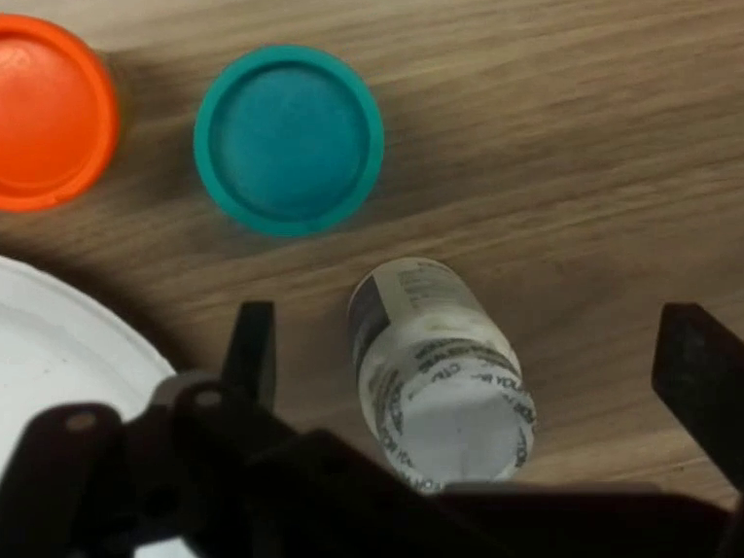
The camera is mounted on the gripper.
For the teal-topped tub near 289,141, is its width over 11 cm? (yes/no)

no

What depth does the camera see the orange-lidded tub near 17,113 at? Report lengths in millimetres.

roughly 187 mm

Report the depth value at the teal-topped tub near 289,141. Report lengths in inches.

roughly 7.7 in

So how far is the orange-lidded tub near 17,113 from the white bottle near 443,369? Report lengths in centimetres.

roughly 12.8 cm

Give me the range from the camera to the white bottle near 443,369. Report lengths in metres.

roughly 0.176 m

